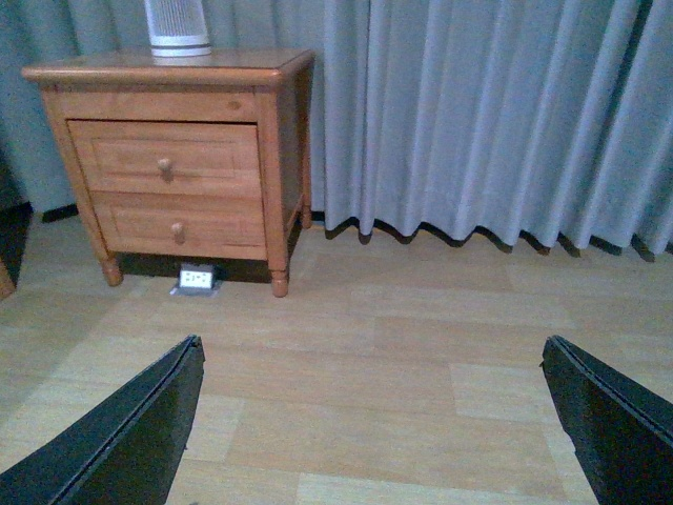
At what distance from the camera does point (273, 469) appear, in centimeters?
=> 64.3
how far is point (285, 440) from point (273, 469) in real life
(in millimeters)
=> 53
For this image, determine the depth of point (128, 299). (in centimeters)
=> 102.6
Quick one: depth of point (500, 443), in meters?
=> 0.684
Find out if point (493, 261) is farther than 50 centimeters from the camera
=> Yes
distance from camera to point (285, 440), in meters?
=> 0.686
